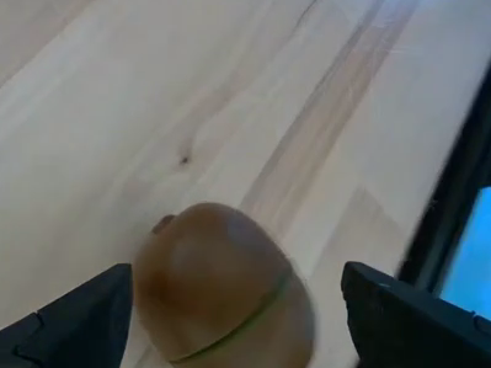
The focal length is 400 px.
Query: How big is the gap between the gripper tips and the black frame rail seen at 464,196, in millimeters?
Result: 189 mm.
